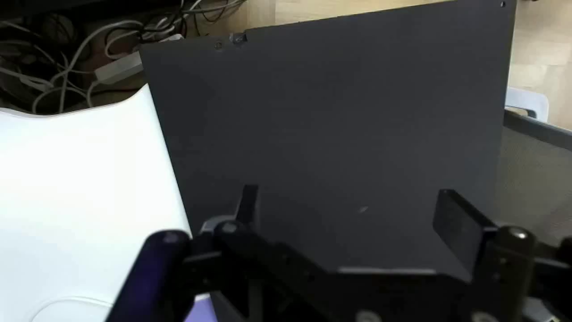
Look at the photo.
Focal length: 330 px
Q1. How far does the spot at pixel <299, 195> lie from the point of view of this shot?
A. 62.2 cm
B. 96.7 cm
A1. A.

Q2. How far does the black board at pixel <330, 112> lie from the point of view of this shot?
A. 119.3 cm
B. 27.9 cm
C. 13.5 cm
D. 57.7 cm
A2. D.

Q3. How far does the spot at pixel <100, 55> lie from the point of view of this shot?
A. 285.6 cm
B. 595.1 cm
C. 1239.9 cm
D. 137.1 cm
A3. D.

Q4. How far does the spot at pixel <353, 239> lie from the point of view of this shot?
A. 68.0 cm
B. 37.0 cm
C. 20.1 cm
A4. A.

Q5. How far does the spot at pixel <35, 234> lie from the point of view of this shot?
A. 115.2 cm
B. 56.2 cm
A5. B.

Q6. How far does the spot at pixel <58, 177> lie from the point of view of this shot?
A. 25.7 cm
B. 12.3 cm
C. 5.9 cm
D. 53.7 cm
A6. D.

